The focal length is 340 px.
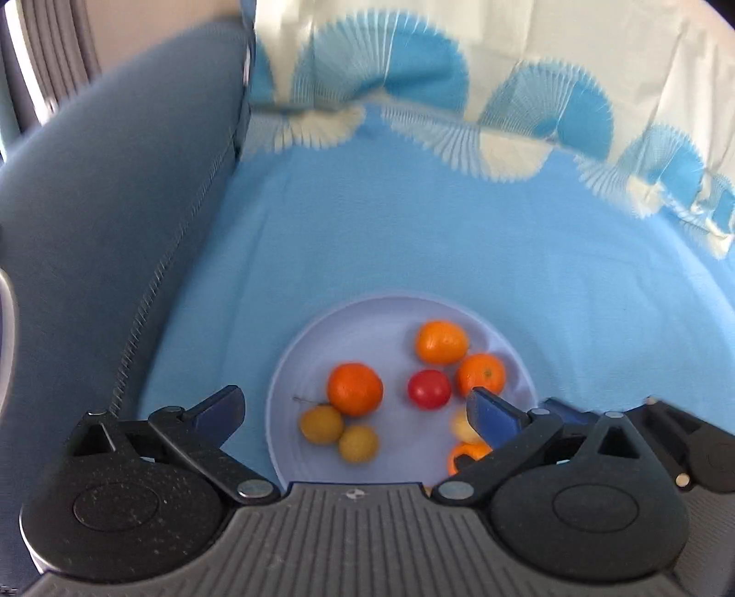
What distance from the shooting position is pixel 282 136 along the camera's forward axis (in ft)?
1.323

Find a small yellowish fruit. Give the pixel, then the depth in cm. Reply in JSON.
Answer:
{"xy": [359, 443], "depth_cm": 20.3}

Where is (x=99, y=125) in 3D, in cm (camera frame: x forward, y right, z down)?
(18.1, -20.3, -14.3)

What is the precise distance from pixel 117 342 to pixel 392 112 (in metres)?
0.440

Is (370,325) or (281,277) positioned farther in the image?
(281,277)

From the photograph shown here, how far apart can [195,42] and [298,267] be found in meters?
0.344

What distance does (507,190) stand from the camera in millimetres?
391

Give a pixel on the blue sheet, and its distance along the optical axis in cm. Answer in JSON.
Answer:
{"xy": [460, 239], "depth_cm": 33.7}

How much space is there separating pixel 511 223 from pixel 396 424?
0.269 metres

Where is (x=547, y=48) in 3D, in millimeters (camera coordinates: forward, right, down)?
(337, 281, -384)

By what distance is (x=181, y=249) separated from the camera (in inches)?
10.74

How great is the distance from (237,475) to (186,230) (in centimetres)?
27.5

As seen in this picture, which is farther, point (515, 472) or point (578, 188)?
point (578, 188)

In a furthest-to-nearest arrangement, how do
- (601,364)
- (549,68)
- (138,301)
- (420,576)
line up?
(549,68) → (601,364) → (138,301) → (420,576)

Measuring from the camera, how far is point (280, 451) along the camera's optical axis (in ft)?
0.634

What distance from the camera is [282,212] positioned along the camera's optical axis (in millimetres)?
325

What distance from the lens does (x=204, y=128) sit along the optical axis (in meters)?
0.294

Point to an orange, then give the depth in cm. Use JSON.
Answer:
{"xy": [355, 388], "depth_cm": 21.3}

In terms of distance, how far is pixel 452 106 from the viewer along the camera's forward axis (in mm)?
427

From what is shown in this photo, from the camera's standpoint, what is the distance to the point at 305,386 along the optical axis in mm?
226
